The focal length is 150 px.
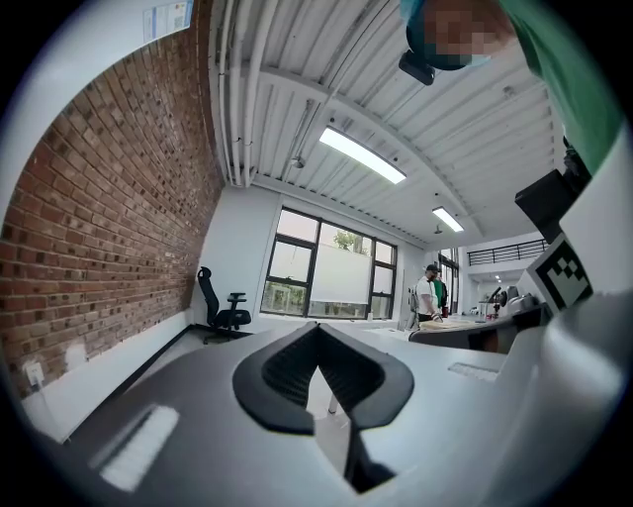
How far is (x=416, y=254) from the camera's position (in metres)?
4.181

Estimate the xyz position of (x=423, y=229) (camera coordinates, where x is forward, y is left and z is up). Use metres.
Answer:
(3.494, -2.965, 0.560)

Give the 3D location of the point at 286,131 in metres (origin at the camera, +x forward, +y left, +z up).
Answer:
(1.632, 0.370, 1.559)

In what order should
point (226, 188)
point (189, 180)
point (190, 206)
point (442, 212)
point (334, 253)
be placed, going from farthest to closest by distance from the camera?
point (334, 253)
point (226, 188)
point (442, 212)
point (190, 206)
point (189, 180)

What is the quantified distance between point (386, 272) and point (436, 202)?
2274 millimetres

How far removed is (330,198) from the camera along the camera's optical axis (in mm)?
3057

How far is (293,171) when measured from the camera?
2.407m

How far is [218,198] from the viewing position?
2.181 m

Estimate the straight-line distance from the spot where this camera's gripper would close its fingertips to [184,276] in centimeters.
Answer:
225.9

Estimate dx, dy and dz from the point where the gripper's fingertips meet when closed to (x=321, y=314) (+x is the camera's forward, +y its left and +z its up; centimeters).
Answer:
(295.0, -15.0, -134.4)

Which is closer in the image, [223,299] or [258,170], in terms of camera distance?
[223,299]

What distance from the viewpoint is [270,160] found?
2203 mm

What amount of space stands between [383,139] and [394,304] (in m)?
3.968

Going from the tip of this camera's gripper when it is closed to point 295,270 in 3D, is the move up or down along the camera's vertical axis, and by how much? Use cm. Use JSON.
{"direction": "down", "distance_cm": 37.0}

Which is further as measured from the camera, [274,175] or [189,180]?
[274,175]

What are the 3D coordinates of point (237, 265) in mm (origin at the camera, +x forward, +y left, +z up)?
(2269, 1254, -263)

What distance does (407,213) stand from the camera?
2.982 m

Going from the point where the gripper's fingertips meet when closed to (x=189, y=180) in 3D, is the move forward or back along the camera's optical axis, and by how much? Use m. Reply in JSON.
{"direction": "forward", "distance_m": 1.070}

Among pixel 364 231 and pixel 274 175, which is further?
pixel 364 231

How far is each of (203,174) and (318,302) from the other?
9.749 ft

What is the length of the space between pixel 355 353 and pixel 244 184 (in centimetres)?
282.1

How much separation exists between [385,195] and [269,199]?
7.214 feet

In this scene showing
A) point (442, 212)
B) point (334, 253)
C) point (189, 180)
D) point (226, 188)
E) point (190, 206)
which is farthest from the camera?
point (334, 253)

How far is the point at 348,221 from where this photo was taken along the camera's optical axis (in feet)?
10.877

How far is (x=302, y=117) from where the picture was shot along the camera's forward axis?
1.414m

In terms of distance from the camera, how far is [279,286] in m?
2.795

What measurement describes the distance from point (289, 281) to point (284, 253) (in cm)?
55.9
